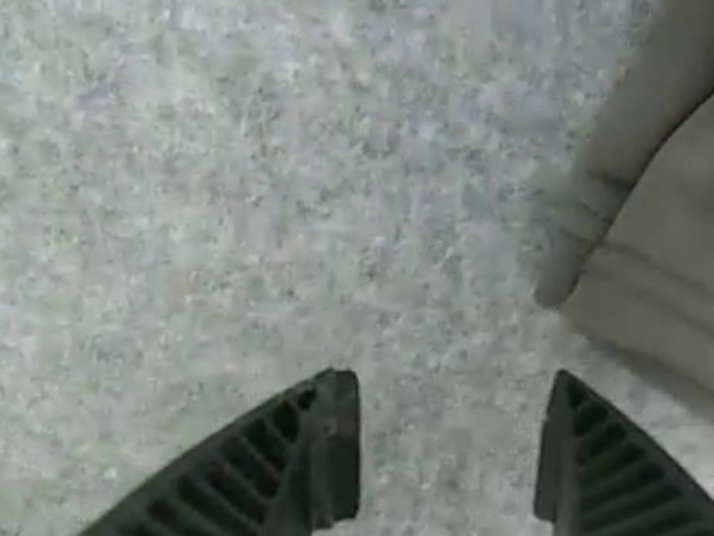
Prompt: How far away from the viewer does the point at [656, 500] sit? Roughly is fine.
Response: About 4 inches.

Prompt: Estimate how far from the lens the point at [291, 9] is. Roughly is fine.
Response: About 9 inches.

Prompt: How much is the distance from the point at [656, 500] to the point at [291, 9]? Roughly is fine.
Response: About 6 inches.

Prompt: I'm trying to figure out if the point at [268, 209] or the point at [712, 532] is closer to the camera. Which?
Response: The point at [712, 532].

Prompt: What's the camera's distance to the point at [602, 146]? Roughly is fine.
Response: About 9 inches.

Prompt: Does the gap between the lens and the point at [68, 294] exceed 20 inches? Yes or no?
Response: No.

